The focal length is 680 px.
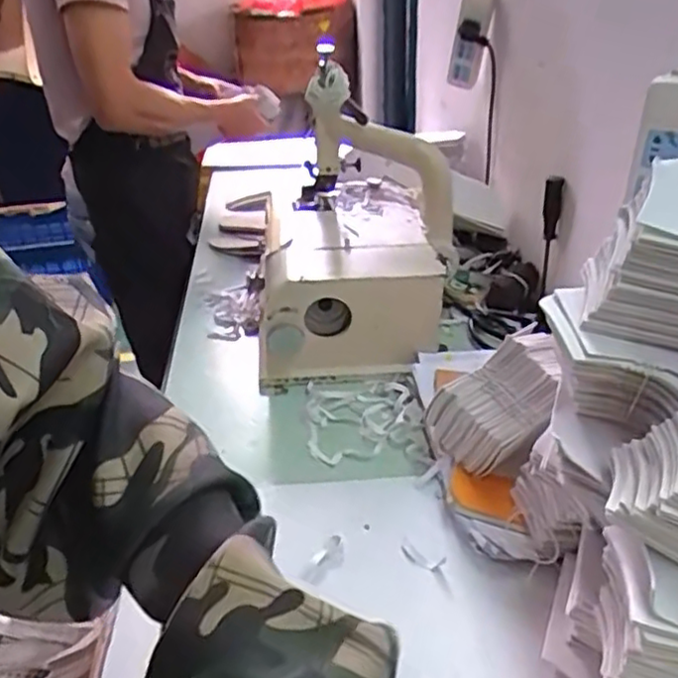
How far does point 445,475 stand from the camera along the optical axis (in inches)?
27.93

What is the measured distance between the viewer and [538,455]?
1.861ft

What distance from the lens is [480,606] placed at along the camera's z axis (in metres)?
0.590

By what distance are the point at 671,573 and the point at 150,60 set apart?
1127 millimetres

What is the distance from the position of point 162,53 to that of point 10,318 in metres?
1.027

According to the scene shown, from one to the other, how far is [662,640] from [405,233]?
2.127 feet

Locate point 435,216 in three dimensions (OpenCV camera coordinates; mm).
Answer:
(142, -180, 999)

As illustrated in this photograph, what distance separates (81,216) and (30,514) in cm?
100.8

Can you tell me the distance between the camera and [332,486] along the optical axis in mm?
714

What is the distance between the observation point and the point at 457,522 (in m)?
0.653

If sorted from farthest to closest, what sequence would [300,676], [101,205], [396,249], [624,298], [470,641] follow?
[101,205] → [396,249] → [470,641] → [624,298] → [300,676]

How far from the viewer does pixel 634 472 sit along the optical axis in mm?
450

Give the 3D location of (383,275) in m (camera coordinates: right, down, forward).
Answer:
(0.054, -0.078, 0.825)

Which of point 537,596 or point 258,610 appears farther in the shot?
point 537,596

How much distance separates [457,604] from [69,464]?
385 mm

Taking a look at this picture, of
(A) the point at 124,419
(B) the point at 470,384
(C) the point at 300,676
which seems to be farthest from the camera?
(B) the point at 470,384

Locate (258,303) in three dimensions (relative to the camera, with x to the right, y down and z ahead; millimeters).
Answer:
(-122, -53, 1022)

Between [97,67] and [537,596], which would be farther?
[97,67]

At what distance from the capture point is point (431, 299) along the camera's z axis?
83.2 centimetres

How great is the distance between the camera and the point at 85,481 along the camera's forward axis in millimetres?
345

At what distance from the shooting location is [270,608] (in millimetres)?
283

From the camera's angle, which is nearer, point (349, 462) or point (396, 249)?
point (349, 462)

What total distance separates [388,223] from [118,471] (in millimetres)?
685
